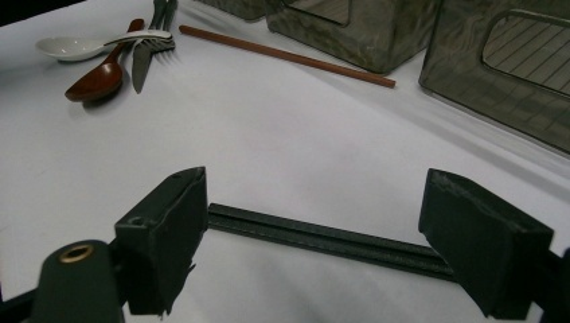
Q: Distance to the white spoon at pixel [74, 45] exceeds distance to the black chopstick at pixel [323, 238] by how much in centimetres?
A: It's 17.2 cm farther away.
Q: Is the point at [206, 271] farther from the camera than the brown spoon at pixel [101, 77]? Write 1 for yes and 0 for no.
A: 0
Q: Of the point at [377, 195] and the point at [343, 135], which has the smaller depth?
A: It looks like the point at [377, 195] is nearer.
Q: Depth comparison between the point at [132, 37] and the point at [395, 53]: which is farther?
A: The point at [132, 37], by depth.
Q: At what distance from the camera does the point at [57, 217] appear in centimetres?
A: Roughly 17.6 cm.
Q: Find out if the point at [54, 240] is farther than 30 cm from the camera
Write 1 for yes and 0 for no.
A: 0
